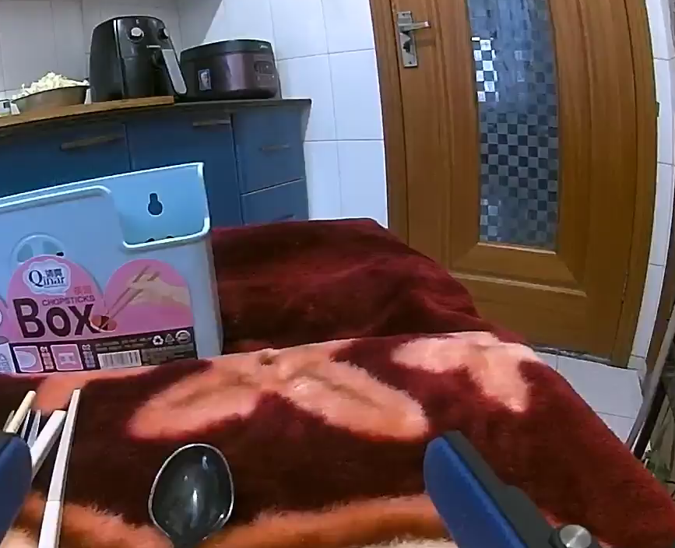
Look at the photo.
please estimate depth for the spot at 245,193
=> Depth: 4 feet.
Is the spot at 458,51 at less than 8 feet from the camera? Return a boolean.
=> True
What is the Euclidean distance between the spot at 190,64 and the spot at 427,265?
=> Roughly 4 feet in a straight line.
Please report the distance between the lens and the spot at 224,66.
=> It's 4 feet away.
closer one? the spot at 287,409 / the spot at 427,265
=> The spot at 287,409 is the nearer one.
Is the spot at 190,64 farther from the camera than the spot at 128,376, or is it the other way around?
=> The spot at 190,64 is further.
